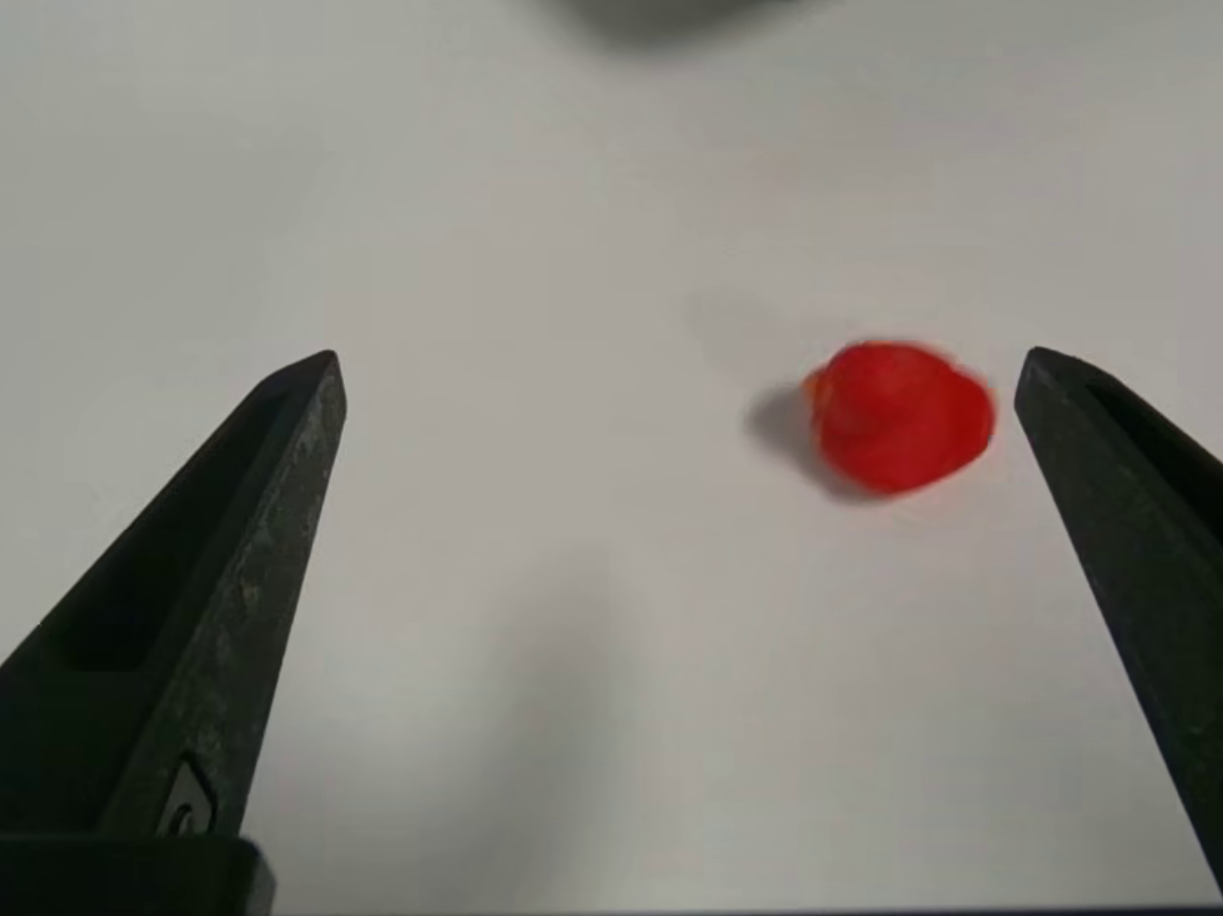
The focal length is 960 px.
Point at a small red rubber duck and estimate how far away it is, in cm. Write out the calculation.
Pixel: (898, 416)
Opposite edges: (816, 452), (974, 373)
Apparent size = sqrt((974 - 816)^2 + (452 - 373)^2) = 177 px
Actual size: about 5.0 cm
Depth = focal length * actual size / apparent size = 960 * 5.0 / 177 = 27.1 cm
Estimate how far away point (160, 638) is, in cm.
7.6
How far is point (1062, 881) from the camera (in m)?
0.241
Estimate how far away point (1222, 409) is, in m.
0.285
